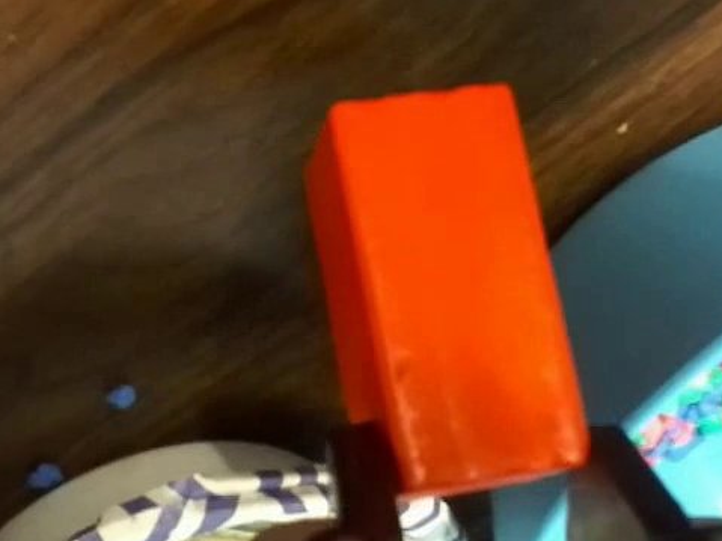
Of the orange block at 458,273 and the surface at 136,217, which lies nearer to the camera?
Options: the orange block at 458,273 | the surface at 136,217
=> the orange block at 458,273
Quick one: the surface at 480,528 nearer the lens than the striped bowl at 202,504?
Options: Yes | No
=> No
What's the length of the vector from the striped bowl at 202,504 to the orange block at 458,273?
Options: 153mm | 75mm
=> 75mm
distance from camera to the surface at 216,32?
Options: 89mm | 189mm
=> 189mm
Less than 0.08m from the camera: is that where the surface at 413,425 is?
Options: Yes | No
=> No
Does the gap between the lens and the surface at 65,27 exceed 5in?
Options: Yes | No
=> Yes
